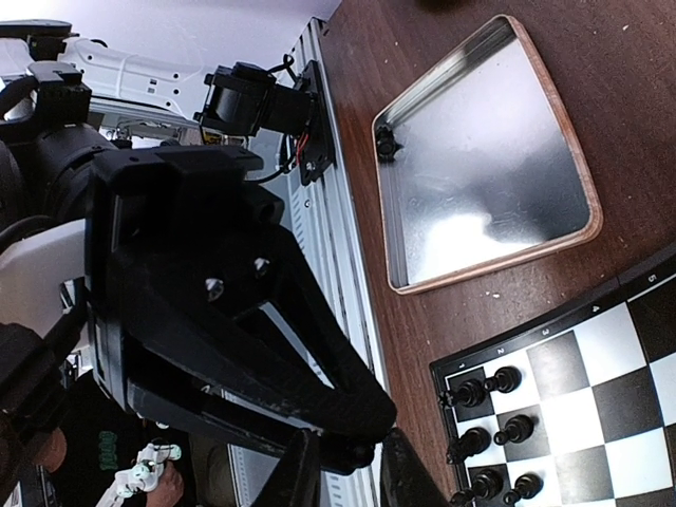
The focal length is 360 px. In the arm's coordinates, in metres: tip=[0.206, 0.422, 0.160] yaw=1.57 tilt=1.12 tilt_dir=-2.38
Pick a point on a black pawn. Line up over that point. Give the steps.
Black pawn: pixel (520, 427)
Going straight down, the gripper lands at: (355, 442)
Gap right in the image ≈ -0.015 m (measured parallel to the ground, though from here the point appears right of the landing spot)
Gap up in the image ≈ -0.021 m (measured parallel to the ground, though from here the point appears above the landing spot)
Image right, in the arm's axes = (cos(yaw), sin(yaw)) = (cos(1.57), sin(1.57)) = (0.001, 1.000)
Image up, in the arm's axes = (-sin(yaw), cos(yaw)) = (-1.000, 0.001)
Move = gap right × image right + gap up × image up = -0.015 × (0.001, 1.000) + (-0.021) × (-1.000, 0.001) = (0.021, -0.015) m
Goal = tip + move = (0.206, 0.422) + (0.021, -0.015) = (0.227, 0.407) m
Distance to move = √(0.021² + (-0.015)²) = 0.026 m
Lined up before the move (within 0.02 m)? 0.026 ≥ 0.02, so no
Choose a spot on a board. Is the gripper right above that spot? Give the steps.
Board: pixel (595, 361)
Going straight down, the gripper lands at: (355, 442)
Gap right in the image ≈ 0.029 m
Gap up in the image ≈ 0.012 m
Image right, in the arm's axes = (cos(yaw), sin(yaw)) = (cos(1.57), sin(1.57)) = (0.001, 1.000)
Image up, in the arm's axes = (-sin(yaw), cos(yaw)) = (-1.000, 0.001)
Move = gap right × image right + gap up × image up = 0.029 × (0.001, 1.000) + 0.012 × (-1.000, 0.001) = (-0.012, 0.029) m
Goal = tip + move = (0.206, 0.422) + (-0.012, 0.029) = (0.194, 0.451) m
Distance to move = √((-0.012)² + 0.029²) = 0.031 m
Lined up (within 0.02 m)? 0.031 ≥ 0.02, so no
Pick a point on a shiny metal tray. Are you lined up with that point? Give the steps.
Shiny metal tray: pixel (487, 187)
Going straight down, the gripper lands at: (355, 442)
Gap right in the image ≈ -0.029 m (measured parallel to the ground, though from here the point appears right of the landing spot)
Gap up in the image ≈ 0.131 m
Image right, in the arm's axes = (cos(yaw), sin(yaw)) = (cos(1.57), sin(1.57)) = (0.001, 1.000)
Image up, in the arm's axes = (-sin(yaw), cos(yaw)) = (-1.000, 0.001)
Move = gap right × image right + gap up × image up = -0.029 × (0.001, 1.000) + 0.131 × (-1.000, 0.001) = (-0.131, -0.029) m
Goal = tip + move = (0.206, 0.422) + (-0.131, -0.029) = (0.075, 0.393) m
Distance to move = √((-0.131)² + (-0.029)²) = 0.134 m
Lined up (within 0.02 m)? 0.134 ≥ 0.02, so no
